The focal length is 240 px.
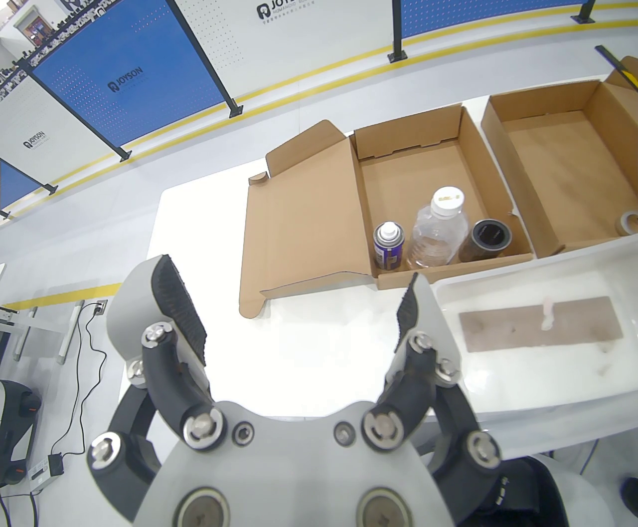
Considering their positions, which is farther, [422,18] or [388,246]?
[422,18]

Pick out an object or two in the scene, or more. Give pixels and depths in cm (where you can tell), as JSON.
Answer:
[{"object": "small spray can", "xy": [389, 245], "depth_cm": 34.6}, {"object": "black cylinder", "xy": [490, 238], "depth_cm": 33.6}, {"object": "clear plastic bottle", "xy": [438, 226]}, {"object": "white tray", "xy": [572, 269]}]

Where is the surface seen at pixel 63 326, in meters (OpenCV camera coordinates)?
(-1.888, 0.480, 1.773)

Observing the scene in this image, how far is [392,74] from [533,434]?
237.1cm

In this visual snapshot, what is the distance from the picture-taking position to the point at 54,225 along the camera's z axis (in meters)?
2.501

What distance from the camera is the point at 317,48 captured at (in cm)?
188.1

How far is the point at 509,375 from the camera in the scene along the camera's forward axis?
0.316 metres

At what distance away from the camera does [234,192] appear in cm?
62.0

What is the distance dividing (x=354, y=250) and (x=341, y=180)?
152 mm

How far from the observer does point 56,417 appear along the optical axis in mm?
1457

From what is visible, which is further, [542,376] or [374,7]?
[374,7]

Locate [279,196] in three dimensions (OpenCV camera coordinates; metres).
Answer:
(-0.050, -0.156, 0.539)

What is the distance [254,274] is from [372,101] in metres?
1.919

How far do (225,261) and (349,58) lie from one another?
2.340 m

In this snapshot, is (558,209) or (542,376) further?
(558,209)

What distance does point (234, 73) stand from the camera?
201.8 cm

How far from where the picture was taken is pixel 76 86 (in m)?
1.947

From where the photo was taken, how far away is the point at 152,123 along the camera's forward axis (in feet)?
7.774
